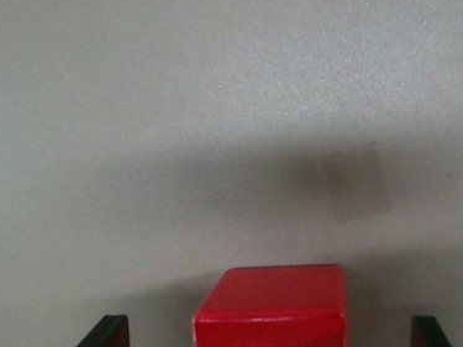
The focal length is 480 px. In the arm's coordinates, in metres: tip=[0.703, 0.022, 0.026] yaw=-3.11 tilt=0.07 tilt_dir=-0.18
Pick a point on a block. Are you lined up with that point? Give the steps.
Block: at (271, 338)
Spot straight below the gripper: (271, 327)
Gap right in the picture ≈ 0.002 m
Gap up in the picture ≈ 0.002 m
Picture right, in the arm's axes = (cos(yaw), sin(yaw)) = (cos(-3.11), sin(-3.11)) = (-1.000, -0.032)
Picture up, in the arm's axes = (-sin(yaw), cos(yaw)) = (0.032, -1.000)
Move = gap right × picture right + gap up × picture up = 0.002 × (-1.000, -0.032) + 0.002 × (0.032, -1.000) = (-0.002, -0.002) m
New position = tip + move = (0.703, 0.022) + (-0.002, -0.002) = (0.701, 0.020) m
Length of the move = √((-0.002)² + (-0.002)²) = 0.003 m
Lined up (within 0.02 m)? 0.003 < 0.02, so yes
